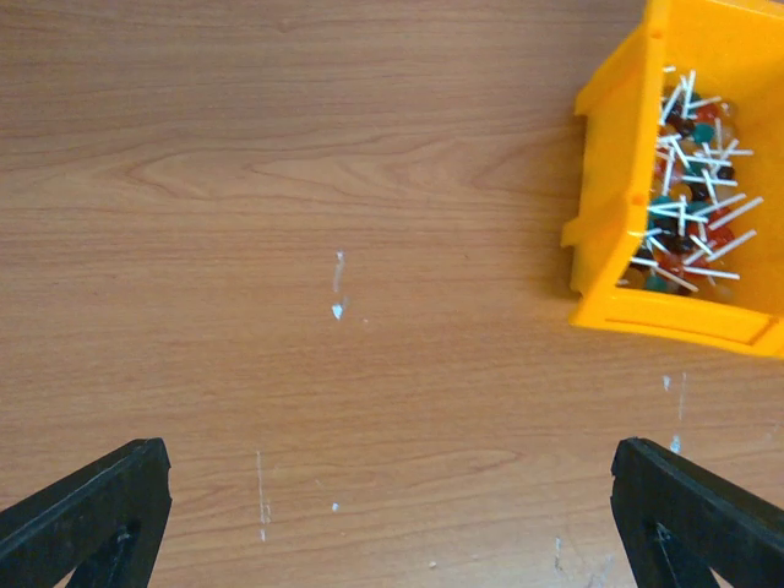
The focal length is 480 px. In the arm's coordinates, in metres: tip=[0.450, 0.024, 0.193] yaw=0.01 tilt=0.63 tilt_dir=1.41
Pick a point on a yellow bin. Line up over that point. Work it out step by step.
Yellow bin: at (728, 39)
Where the gripper would land: (352, 414)
Error right in the picture: about 0.202 m
Error up in the picture: about 0.206 m
Picture right, in the arm's axes = (cos(yaw), sin(yaw)) = (cos(0.01), sin(0.01)) = (1.000, 0.010)
Picture up, in the arm's axes = (-sin(yaw), cos(yaw)) = (-0.010, 1.000)
Move = error right * picture right + error up * picture up = 0.202 * (1.000, 0.010) + 0.206 * (-0.010, 1.000) = (0.200, 0.208) m
Goal = tip + move = (0.450, 0.024) + (0.200, 0.208) = (0.650, 0.232) m
Distance to move = sqrt(0.200^2 + 0.208^2) = 0.289 m
Lined up already (within 0.02 m)? 0.289 >= 0.02, so no
